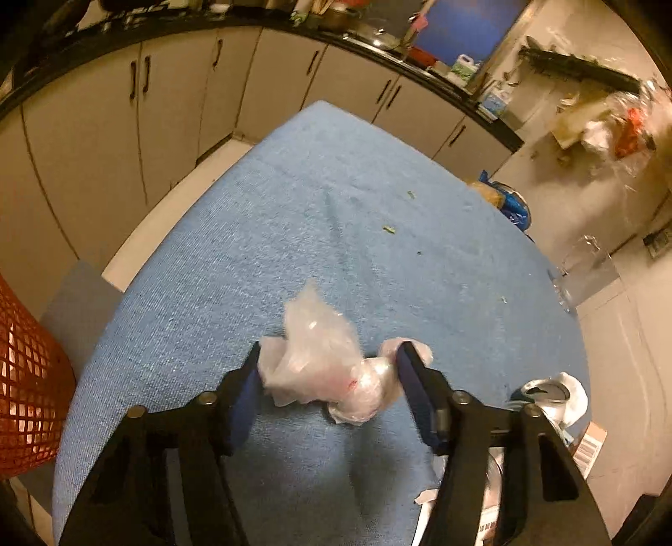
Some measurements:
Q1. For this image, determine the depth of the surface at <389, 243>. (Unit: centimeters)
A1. 21.9

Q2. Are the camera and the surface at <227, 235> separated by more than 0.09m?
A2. Yes

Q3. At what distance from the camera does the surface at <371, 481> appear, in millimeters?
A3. 115

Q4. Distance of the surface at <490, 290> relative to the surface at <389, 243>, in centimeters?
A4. 14.1

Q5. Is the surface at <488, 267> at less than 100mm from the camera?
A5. No

